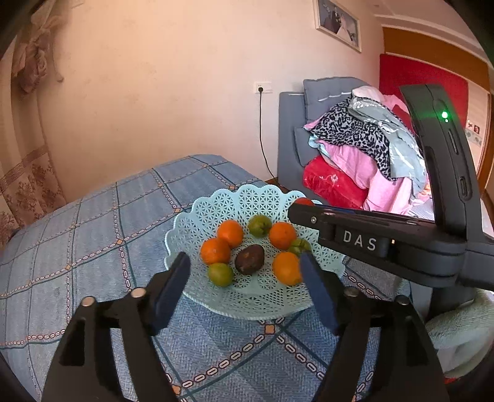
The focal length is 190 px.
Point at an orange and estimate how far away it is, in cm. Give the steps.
Location: (230, 231)
Edge pixels: (220, 224), (241, 241)
Apparent span = √((241 − 220)² + (241 − 224)²) = 27 px
True span ≈ 3.7 cm
Depth = focal length × true span ÷ apparent span = 190 × 3.7 ÷ 27 = 26.0 cm
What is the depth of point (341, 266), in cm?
16.8
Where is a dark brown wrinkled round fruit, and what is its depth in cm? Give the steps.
Location: (249, 260)
Edge pixels: (236, 268), (264, 252)
Apparent span = √((264 − 236)² + (268 − 252)²) = 32 px
True span ≈ 3.8 cm
Depth = focal length × true span ÷ apparent span = 190 × 3.8 ÷ 32 = 22.6 cm
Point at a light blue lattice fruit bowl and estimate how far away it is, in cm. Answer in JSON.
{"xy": [256, 296], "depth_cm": 19.9}
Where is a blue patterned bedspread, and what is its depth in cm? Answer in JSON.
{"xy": [100, 246], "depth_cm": 26.5}
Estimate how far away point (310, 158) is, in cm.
140.7
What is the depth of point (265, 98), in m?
1.305
